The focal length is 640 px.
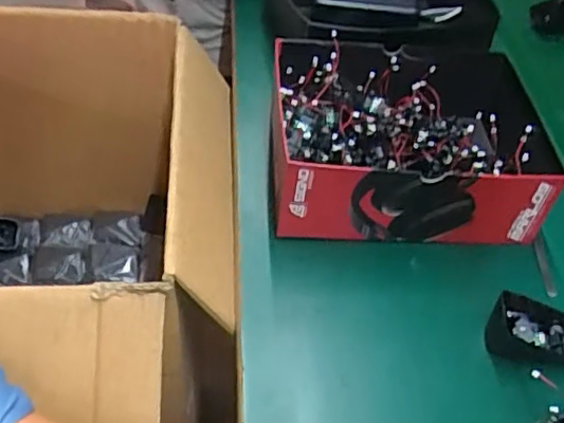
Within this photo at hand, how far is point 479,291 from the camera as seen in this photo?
544mm

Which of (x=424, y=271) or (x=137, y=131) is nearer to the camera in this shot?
(x=424, y=271)

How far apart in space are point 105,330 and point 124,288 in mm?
33

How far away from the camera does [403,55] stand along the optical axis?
0.64 metres

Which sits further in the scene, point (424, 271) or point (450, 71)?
point (450, 71)

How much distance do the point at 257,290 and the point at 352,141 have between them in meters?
0.16

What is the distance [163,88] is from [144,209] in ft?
0.73

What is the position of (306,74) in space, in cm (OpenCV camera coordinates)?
(2.4, -13.5, 62.8)

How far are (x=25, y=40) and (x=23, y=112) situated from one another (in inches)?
3.99

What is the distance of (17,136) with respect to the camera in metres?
0.78

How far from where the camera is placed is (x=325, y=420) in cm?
48.7

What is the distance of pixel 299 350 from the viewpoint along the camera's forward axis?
521 millimetres

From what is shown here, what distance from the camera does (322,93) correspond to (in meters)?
0.61

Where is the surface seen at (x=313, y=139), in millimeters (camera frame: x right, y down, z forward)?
(29, -66, 579)

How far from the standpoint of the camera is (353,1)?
73.6cm

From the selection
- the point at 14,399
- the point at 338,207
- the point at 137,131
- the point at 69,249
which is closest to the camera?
the point at 14,399

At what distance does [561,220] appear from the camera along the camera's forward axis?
0.56 meters

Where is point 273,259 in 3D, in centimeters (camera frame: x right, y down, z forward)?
(-0.8, 4.3, 57.9)

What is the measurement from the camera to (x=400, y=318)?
1.782 ft

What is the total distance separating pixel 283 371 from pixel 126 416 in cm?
12.2

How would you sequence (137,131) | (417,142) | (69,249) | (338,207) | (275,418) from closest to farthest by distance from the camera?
1. (275,418)
2. (338,207)
3. (417,142)
4. (137,131)
5. (69,249)

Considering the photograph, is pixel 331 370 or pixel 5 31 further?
pixel 5 31

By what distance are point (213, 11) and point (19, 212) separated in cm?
39.0
